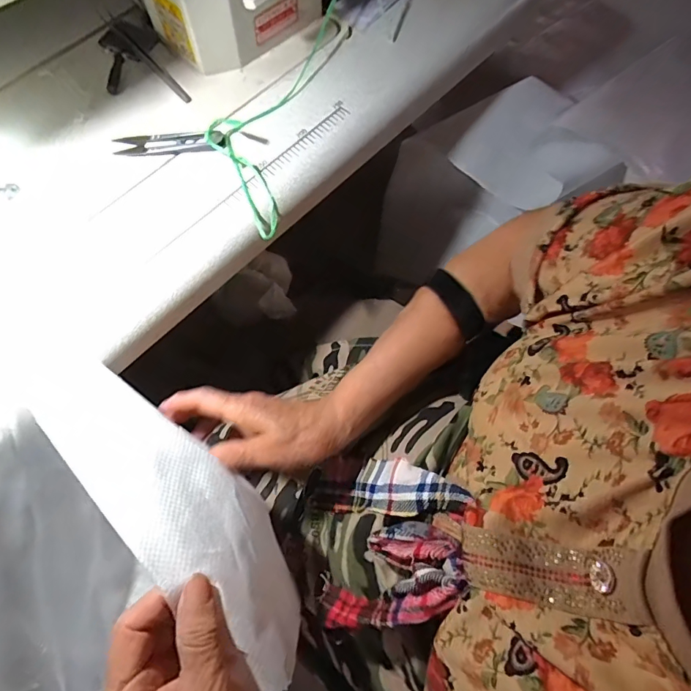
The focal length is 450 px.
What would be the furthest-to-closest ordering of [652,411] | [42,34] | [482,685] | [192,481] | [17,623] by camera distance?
1. [42,34]
2. [17,623]
3. [192,481]
4. [482,685]
5. [652,411]

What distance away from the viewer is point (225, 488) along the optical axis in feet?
1.00

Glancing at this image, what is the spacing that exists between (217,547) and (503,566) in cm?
16.0

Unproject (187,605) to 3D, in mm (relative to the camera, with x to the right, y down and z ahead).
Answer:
(-82, 134, 234)

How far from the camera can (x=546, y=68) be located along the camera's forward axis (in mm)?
664

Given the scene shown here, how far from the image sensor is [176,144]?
1.326 feet

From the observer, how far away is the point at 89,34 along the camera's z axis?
43.9 cm

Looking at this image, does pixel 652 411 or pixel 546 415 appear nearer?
pixel 652 411

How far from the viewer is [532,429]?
0.838ft

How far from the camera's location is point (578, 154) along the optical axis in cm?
51.2

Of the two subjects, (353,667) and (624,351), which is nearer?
(624,351)

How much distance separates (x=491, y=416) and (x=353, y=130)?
29.3cm

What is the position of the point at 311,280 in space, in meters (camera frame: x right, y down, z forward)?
(-0.081, -0.152, 1.067)

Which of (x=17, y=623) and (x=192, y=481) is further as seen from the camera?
(x=17, y=623)

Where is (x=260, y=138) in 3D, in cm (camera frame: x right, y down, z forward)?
(-7.8, -18.9, 41.3)

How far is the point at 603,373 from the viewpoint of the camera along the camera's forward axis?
0.23m

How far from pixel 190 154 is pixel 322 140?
119 millimetres

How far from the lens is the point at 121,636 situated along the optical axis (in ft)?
0.74

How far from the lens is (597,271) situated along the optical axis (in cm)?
26.1

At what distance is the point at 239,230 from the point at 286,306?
0.20 m

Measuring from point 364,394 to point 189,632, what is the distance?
19.7 cm

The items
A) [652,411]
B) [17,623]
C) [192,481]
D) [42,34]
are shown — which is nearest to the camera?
[652,411]

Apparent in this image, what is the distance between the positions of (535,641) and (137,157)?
0.45 metres
